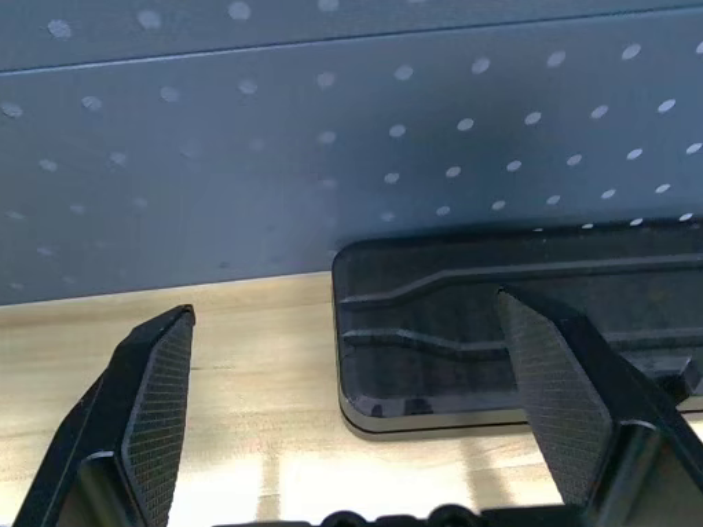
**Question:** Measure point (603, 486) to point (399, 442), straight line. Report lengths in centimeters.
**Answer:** 17.9 centimeters

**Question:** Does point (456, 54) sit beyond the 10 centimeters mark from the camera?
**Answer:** yes

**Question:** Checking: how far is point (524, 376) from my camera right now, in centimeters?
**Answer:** 11.9 centimeters

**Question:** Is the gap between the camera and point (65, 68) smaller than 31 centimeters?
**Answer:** yes

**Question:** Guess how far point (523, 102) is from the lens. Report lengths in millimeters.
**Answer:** 265 millimeters

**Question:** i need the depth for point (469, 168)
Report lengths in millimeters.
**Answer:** 296 millimeters

